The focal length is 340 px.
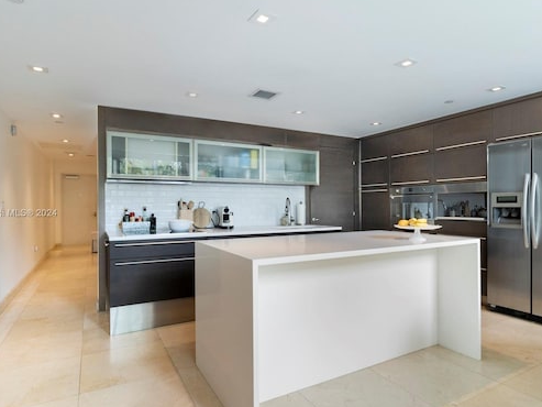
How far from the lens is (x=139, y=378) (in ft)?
7.89

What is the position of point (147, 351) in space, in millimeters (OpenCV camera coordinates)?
(-1056, 1268, 2891)

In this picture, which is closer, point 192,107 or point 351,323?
point 351,323

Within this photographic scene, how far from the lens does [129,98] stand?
3.68 meters

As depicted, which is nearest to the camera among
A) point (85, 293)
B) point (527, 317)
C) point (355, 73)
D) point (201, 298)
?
point (201, 298)

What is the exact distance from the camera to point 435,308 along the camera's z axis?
3003 mm

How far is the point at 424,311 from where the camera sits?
2925mm

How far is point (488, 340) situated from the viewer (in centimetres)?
310

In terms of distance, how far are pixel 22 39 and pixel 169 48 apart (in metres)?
1.00

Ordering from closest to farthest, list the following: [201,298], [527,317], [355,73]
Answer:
[201,298] → [355,73] → [527,317]

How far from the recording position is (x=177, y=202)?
4508 millimetres

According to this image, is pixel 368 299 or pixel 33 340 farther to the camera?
pixel 33 340

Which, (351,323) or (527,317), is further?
(527,317)

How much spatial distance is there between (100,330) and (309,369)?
2.25 metres

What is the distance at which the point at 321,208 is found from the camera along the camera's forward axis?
5.53 m

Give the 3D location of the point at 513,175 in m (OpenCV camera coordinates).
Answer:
(2.63, -0.30, 3.75)

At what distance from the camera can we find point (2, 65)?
286 centimetres

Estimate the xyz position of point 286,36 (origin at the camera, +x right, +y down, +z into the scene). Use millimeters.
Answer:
(106, -1153, 2417)

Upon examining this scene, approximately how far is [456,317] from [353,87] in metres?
2.30

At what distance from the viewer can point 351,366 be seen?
250cm

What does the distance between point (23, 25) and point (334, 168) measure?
4.33m

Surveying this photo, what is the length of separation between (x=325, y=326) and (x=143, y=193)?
2.95 metres

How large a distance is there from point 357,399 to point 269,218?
3.30 metres
